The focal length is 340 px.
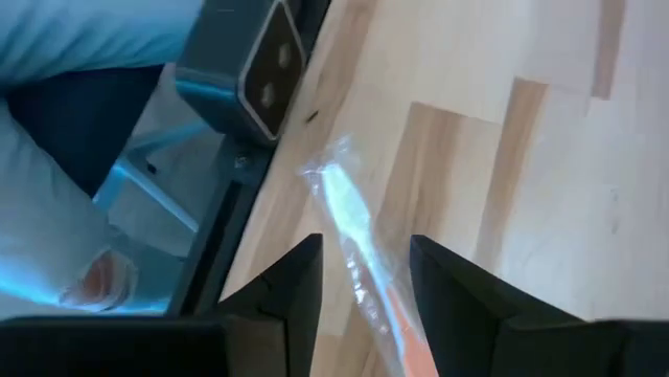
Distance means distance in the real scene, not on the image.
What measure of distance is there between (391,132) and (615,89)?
0.346 ft

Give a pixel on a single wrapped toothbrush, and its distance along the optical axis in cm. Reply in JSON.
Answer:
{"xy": [360, 261], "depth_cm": 14.3}

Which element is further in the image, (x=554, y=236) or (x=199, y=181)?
(x=199, y=181)

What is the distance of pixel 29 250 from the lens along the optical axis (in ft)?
1.30

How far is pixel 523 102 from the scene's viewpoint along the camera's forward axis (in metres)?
0.16

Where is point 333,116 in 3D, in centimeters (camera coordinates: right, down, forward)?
(0.0, -3.5, 16.3)

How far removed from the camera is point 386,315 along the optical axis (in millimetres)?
139

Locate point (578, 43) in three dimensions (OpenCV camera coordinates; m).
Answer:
(0.118, -0.071, 0.163)

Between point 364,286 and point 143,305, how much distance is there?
45.5cm

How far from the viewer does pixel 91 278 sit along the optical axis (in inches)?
16.54

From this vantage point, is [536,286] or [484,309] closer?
[484,309]

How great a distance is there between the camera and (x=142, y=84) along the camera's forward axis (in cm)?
58.1

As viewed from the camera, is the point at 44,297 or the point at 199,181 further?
the point at 199,181

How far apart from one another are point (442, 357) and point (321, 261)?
0.04 meters

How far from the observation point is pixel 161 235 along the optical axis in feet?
2.91

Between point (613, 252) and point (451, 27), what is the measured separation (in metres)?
0.12

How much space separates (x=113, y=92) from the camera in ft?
1.78

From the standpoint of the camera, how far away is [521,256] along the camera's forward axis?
14.3cm
